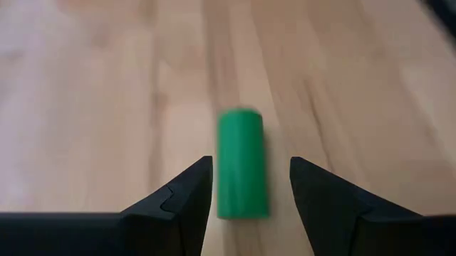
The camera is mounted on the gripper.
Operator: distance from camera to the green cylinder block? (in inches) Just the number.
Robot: 5.2
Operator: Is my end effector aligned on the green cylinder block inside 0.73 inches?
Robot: Yep
